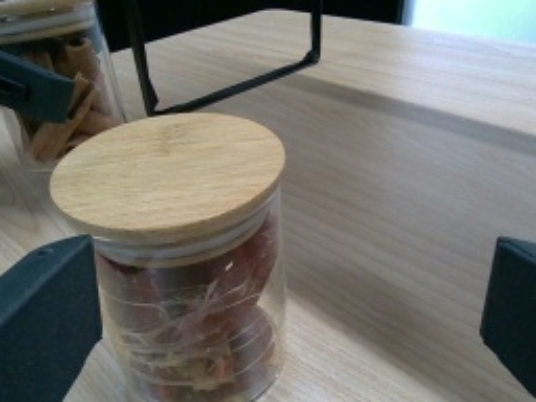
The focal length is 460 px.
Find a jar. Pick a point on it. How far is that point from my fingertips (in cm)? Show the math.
Where the fingertips would meet: at (286, 267), depth ≈ 11.2 cm
Jar: at (166, 185), depth ≈ 12.1 cm
Ahead = object depth − fingertip depth = 12.1 − 11.2 = 0.9 cm
Right of the fingertips ≈ -3.1 cm
Down from the fingertips ≈ -2.1 cm
Total distance = √(ahead² + right² + down²) = √(0.9² + (-3.1)² + (-2.1)²) = 3.9 cm
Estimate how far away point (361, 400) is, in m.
0.159
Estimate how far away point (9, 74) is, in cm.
21.1
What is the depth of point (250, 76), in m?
0.445
